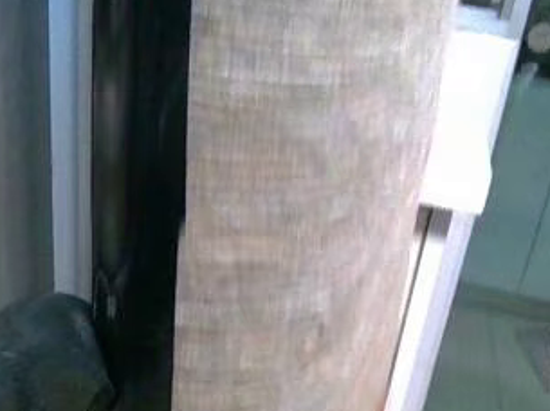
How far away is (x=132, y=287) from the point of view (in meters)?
0.08

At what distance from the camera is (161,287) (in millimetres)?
85

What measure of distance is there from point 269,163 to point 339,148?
0.01 metres

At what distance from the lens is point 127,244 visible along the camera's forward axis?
8.4 centimetres

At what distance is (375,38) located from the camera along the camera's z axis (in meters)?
0.10

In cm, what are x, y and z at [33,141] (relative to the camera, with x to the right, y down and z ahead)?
(-3.1, -0.8, 9.7)

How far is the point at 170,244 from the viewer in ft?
0.28

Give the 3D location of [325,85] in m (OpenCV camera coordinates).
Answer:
(0.006, -0.015, 0.094)

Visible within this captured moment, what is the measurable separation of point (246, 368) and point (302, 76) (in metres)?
0.04

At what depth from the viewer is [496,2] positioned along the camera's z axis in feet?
3.15

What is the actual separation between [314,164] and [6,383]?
0.150 feet

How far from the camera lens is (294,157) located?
9.3cm

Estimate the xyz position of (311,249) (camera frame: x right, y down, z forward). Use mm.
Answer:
(5, 6, 100)

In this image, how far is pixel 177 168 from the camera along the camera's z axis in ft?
0.27

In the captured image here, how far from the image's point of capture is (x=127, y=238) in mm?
84
